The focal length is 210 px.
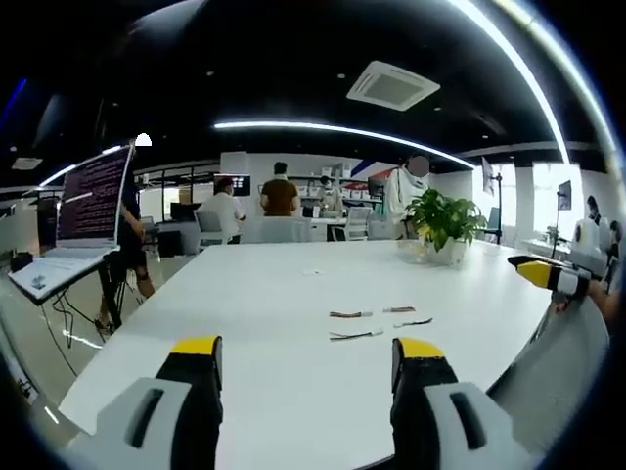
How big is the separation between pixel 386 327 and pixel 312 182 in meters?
5.65

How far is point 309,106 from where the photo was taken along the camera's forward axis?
2.95 meters

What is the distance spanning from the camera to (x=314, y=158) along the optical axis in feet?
18.70

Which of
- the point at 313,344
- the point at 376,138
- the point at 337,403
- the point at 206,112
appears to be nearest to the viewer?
the point at 337,403

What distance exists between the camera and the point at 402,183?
1.58m

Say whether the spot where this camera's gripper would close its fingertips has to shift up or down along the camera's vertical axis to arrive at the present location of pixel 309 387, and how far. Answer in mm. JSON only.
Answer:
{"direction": "down", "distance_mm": 132}

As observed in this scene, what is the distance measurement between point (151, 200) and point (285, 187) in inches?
193.30

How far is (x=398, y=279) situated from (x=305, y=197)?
5.21 metres

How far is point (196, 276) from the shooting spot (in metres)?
0.61

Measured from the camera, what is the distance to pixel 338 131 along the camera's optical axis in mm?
4309

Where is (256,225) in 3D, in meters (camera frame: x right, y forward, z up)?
(-0.347, 1.311, 0.118)

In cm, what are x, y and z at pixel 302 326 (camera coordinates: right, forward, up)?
(-1.4, 36.9, -15.6)

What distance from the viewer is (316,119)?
355.4cm

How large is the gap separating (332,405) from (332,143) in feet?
18.83

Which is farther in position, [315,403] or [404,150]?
[404,150]

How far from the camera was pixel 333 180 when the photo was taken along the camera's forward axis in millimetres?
5795

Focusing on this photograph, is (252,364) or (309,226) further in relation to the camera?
(309,226)

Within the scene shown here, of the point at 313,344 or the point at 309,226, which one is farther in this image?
the point at 309,226

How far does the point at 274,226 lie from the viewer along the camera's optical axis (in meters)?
1.32

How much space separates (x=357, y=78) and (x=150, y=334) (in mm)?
3076

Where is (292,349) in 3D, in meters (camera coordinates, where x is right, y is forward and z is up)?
(-0.028, 0.301, -0.169)

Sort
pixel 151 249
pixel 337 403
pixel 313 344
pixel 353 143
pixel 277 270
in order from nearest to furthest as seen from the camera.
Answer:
pixel 337 403 → pixel 313 344 → pixel 277 270 → pixel 151 249 → pixel 353 143

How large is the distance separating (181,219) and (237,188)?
6.501 feet

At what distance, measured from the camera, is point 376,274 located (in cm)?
67.0

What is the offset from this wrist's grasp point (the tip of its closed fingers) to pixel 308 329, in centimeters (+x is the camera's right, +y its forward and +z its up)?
(0.0, 23.5, -10.7)

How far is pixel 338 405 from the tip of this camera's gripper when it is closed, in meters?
0.16

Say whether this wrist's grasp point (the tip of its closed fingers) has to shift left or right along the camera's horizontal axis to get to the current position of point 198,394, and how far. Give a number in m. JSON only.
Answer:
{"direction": "left", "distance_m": 0.041}
